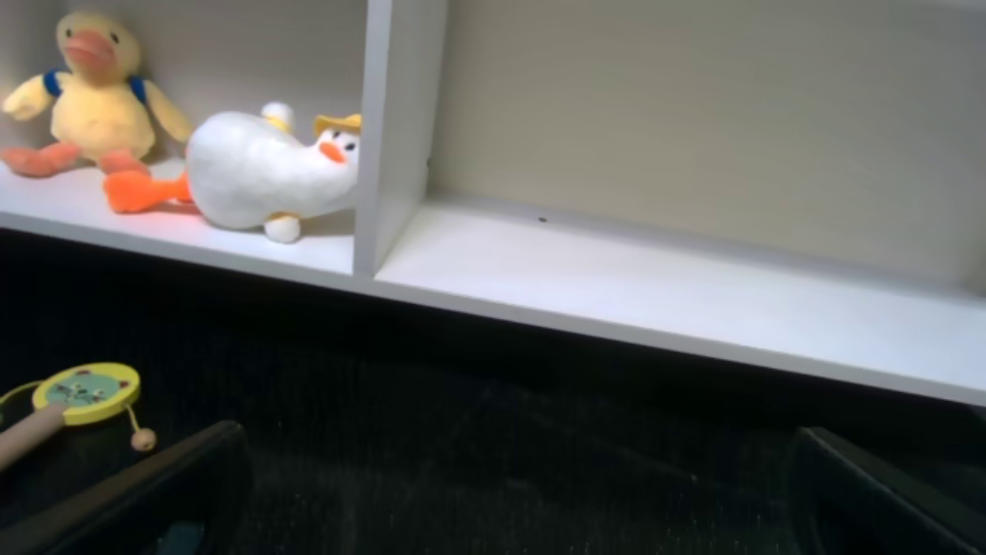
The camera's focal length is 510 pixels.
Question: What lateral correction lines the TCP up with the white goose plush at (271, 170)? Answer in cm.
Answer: 14.0 left

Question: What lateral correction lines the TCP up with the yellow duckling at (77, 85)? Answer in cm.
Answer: 31.3 left

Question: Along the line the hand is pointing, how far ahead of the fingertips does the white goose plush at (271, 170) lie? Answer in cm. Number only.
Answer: 23.2

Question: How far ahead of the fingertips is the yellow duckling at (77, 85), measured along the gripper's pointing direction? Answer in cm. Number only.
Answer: 31.8

